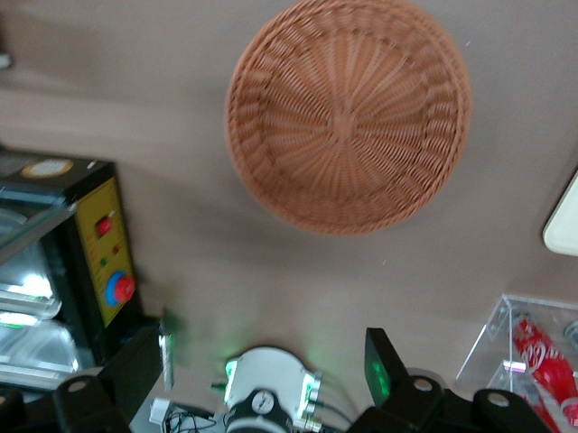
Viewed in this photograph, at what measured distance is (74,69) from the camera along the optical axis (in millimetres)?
483

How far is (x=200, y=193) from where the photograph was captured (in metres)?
0.554

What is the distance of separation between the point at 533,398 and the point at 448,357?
0.156m

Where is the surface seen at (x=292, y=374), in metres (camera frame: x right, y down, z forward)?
(0.001, 0.295, 0.671)

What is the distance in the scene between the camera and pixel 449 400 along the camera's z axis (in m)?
0.103

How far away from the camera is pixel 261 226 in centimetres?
57.1

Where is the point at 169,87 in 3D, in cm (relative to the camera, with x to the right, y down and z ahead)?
(-16.8, -18.5, 47.9)

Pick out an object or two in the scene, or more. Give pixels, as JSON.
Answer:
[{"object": "tray", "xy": [565, 225]}]

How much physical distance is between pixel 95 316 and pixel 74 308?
3.2 centimetres

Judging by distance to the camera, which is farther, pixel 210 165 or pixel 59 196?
pixel 210 165

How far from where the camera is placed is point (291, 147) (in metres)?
0.490

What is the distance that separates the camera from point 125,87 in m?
0.487

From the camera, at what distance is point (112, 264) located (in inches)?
21.95

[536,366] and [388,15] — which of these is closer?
[388,15]

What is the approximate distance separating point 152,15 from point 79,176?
0.233 m

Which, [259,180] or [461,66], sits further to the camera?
[259,180]

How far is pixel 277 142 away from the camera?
49.0 centimetres

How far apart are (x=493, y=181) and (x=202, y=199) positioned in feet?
1.418
